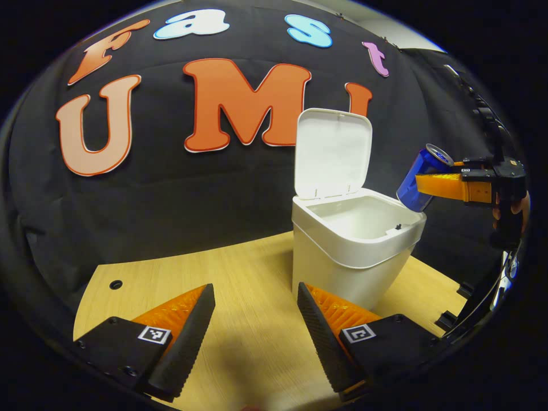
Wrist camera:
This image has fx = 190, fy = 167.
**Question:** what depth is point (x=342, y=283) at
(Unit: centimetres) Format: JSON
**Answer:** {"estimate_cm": 23.2}

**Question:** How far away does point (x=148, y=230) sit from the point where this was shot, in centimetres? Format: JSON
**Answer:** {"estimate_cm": 45.6}

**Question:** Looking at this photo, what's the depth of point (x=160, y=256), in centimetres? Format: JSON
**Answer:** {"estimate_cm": 51.4}

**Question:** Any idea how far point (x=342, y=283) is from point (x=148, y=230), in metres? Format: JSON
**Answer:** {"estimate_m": 0.534}

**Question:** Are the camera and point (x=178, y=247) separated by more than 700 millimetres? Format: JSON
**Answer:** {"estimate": false}

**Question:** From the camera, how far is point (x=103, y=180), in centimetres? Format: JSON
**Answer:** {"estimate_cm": 32.6}

